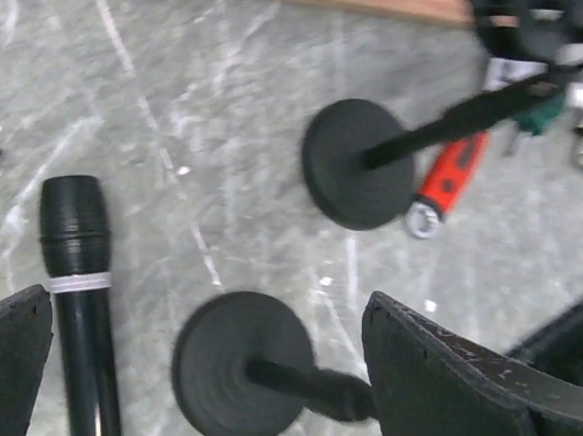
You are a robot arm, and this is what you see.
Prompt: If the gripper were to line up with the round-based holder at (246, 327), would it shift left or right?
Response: right

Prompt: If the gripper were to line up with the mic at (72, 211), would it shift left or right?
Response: left

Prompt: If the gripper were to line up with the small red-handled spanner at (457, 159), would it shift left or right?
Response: right

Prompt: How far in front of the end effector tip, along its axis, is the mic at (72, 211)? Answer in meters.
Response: 0.131 m

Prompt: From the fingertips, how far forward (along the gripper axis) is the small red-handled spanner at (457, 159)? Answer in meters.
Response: 0.269 m

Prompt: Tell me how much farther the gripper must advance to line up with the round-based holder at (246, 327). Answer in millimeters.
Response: 108 mm

